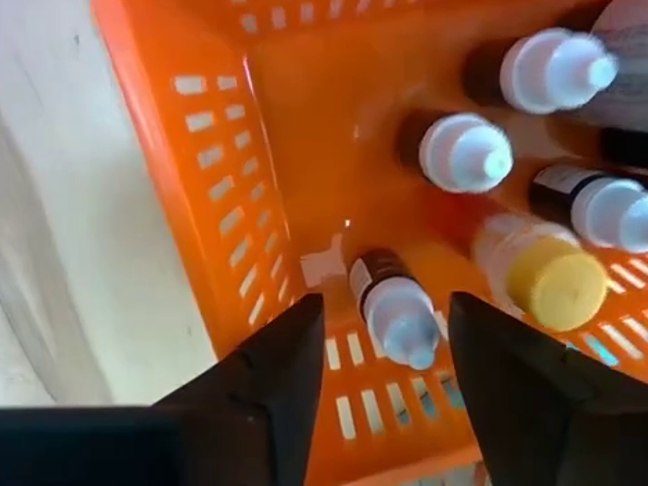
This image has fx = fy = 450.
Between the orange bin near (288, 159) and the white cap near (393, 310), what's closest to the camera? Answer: the white cap
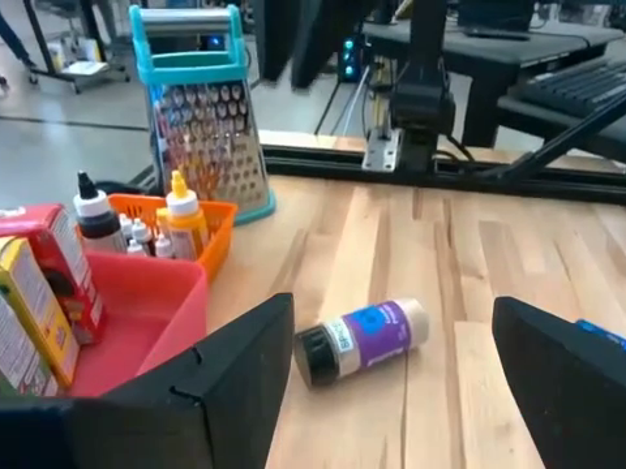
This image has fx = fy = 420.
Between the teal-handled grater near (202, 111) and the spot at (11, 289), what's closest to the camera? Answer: the spot at (11, 289)
